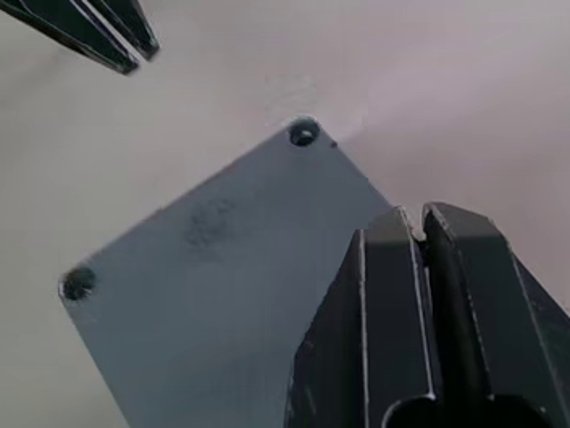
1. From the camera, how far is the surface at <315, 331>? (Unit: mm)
Around 70 millimetres.
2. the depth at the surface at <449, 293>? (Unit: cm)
Around 6.8 centimetres.
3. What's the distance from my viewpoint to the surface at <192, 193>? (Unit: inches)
Around 6.0 inches.
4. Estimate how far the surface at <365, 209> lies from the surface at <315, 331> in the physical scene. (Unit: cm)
Around 7.3 centimetres.
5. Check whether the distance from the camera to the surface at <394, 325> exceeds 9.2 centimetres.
No.
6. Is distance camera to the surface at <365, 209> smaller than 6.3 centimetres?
No.
